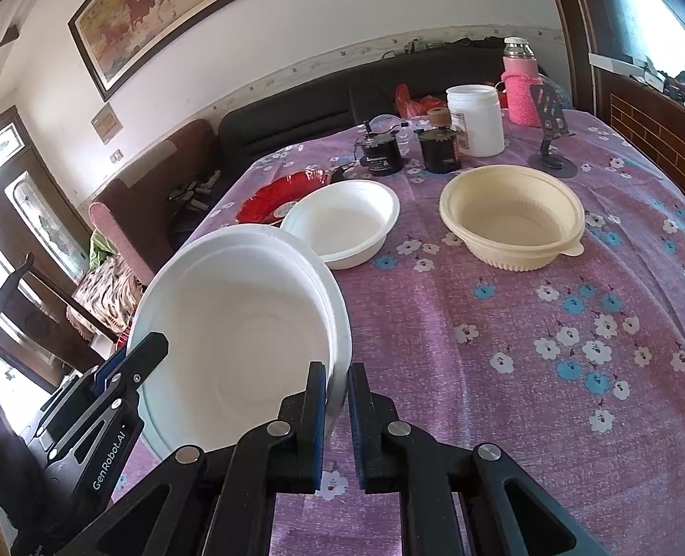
- From this vantage point, how far off is the spot at pixel (205, 63)? Use meters. Reply in plain English.
- 1.334 meters.
- What depth would a depth sensor at the camera report for the spot at pixel (124, 356)? Use meters. Reply in plain English.
- 0.150 meters.
- Estimate the true distance between the spot at pixel (124, 356) and the spot at pixel (562, 312). Use meters. Reply in plain English.
- 0.330 meters
- Compute the norm of the vector from the spot at pixel (328, 294) to the spot at pixel (339, 146). Use meters. Reply in plain English.
- Roughly 0.550 meters in a straight line.
